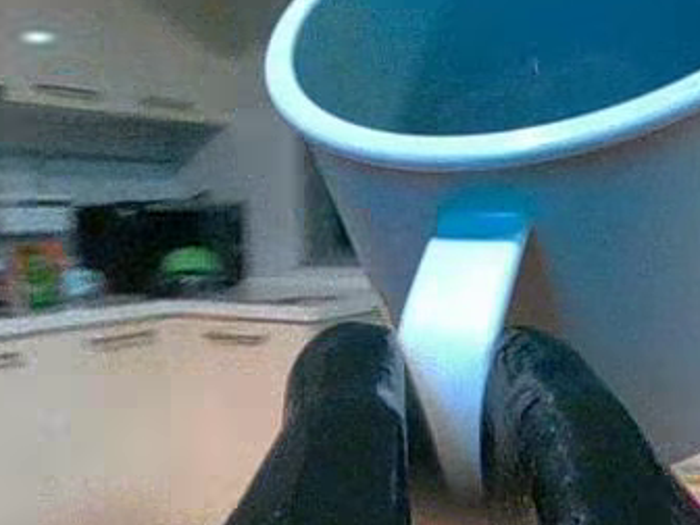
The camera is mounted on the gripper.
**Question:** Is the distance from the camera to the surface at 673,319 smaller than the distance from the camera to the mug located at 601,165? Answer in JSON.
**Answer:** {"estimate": false}

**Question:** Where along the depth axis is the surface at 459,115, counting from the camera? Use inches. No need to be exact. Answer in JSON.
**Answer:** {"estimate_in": 7}

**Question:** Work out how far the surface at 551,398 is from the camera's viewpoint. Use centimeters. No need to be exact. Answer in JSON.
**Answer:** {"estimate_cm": 8}

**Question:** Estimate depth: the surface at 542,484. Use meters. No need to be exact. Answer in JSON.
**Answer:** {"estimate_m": 0.07}

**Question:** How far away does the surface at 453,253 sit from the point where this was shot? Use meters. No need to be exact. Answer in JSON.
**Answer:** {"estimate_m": 0.10}

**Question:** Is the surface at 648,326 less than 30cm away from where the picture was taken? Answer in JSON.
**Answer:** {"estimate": true}

